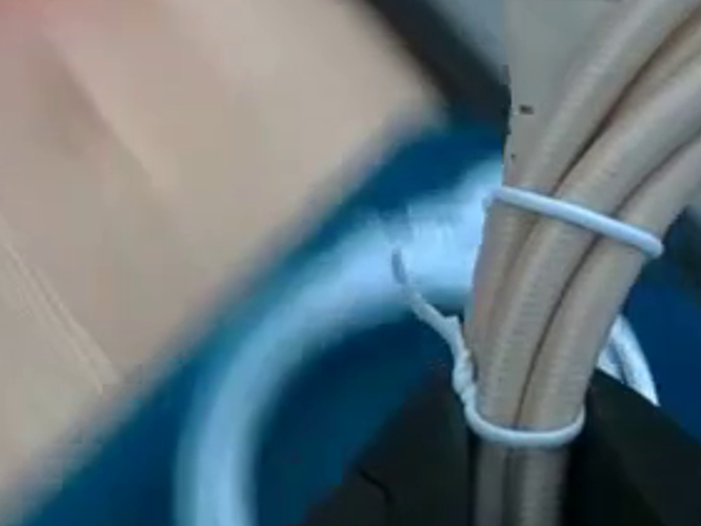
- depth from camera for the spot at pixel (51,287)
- 10.9 inches
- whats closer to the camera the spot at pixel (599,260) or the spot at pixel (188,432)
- The spot at pixel (599,260)
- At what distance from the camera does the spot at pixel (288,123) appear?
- 12.2 inches
